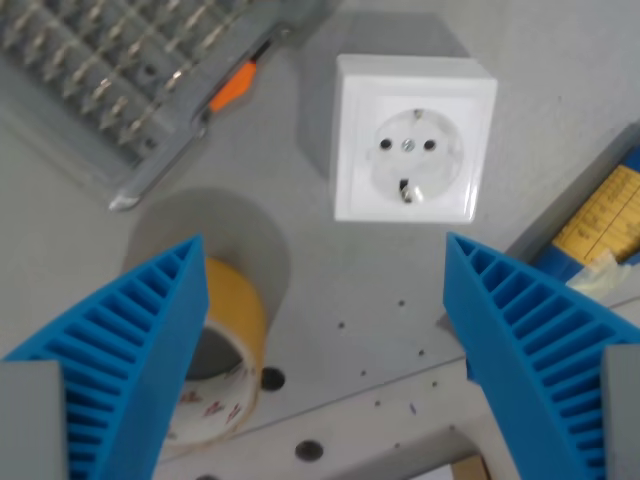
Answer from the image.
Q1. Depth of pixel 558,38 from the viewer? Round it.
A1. About 28 cm.

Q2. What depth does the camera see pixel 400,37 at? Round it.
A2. About 27 cm.

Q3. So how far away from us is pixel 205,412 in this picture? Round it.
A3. About 33 cm.

